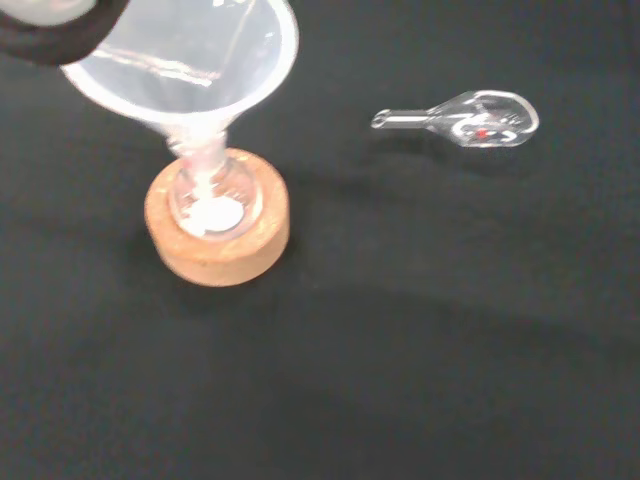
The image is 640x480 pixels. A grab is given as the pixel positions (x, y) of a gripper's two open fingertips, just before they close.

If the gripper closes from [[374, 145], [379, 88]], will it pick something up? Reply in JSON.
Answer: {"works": false, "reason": "off_balance"}

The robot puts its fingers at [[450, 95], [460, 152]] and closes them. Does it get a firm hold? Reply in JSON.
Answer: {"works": true}

